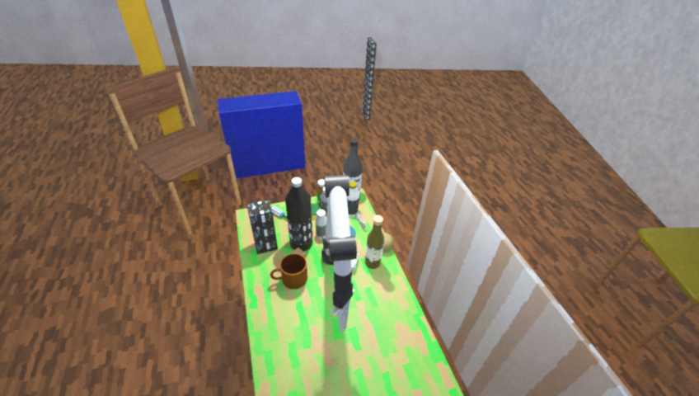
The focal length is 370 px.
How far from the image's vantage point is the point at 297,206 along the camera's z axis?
121.7cm

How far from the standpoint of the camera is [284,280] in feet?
4.05

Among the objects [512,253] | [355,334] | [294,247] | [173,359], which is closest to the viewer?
[355,334]

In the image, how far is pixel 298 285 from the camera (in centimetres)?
124.5

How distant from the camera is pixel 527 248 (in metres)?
2.36

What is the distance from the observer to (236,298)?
2019 mm

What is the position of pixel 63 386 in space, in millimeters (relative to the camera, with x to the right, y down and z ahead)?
(-1288, 849, 1660)

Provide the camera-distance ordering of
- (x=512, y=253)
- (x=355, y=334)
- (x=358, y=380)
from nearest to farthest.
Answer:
1. (x=358, y=380)
2. (x=355, y=334)
3. (x=512, y=253)

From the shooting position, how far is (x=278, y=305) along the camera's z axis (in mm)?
1209

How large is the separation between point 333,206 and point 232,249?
154.4cm

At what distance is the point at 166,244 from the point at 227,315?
2.216ft

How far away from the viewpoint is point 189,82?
2.33 meters

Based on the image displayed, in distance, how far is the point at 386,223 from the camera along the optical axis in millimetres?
2475

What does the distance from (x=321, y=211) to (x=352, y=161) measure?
237 mm

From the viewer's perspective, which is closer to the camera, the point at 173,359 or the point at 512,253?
the point at 512,253

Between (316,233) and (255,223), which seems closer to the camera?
(255,223)

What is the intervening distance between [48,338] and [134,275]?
1.506 feet

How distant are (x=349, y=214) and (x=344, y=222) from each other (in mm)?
625

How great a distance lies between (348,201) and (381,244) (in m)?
0.28

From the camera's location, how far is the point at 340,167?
9.492 ft

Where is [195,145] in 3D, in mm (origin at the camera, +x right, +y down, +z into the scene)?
(-945, -322, 2261)

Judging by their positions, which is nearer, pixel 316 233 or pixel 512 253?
pixel 512 253

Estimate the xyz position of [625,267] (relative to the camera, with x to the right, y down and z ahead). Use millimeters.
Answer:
(1704, 430, 2274)
